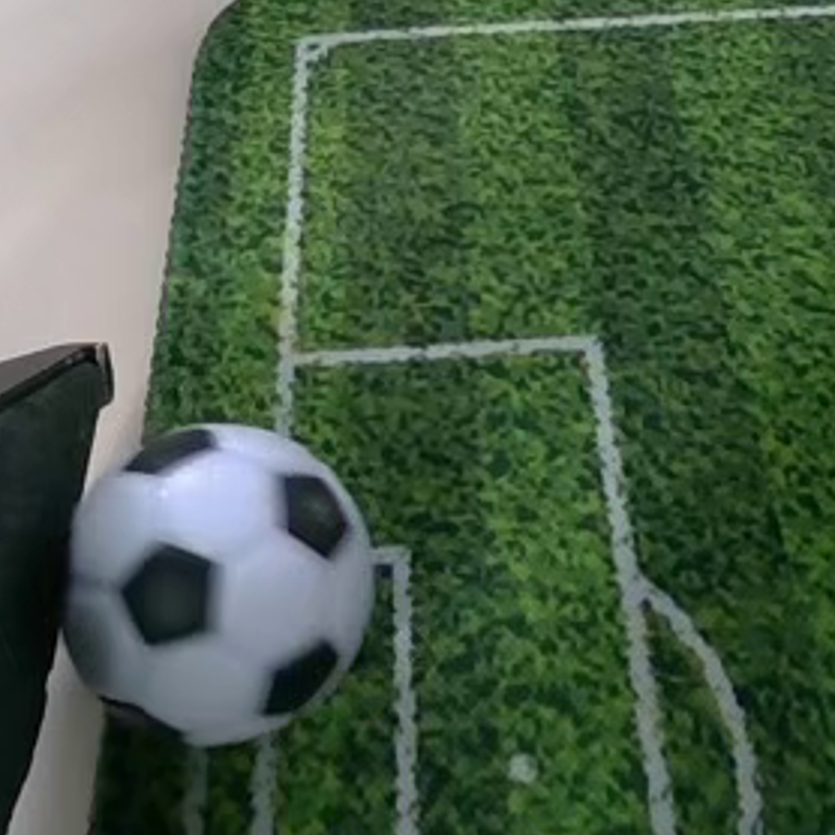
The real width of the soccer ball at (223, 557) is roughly 22 millimeters.
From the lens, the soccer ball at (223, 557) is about 83 millimeters away.
